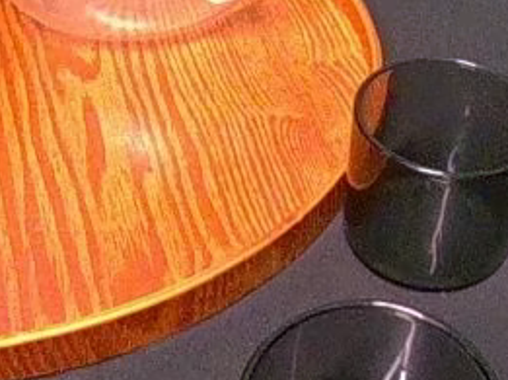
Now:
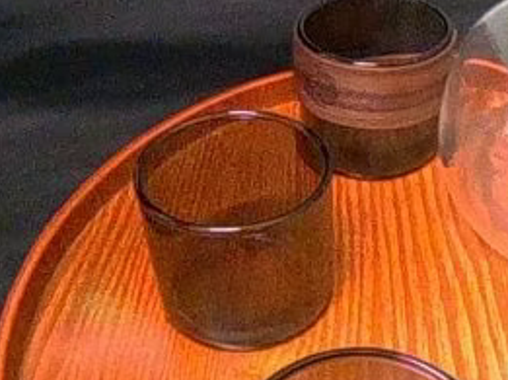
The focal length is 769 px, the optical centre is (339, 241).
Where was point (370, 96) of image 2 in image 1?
out of view
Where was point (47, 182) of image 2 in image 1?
out of view
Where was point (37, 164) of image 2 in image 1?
out of view
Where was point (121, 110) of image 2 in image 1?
out of view
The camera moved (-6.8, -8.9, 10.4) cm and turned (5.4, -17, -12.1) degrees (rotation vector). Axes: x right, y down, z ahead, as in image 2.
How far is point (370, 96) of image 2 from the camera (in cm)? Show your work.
In image 1: out of view, so can't triangulate
Estimated depth ≈ 31.3 cm
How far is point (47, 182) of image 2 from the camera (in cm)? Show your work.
In image 1: out of view, so can't triangulate
Estimated depth ≈ 35.5 cm
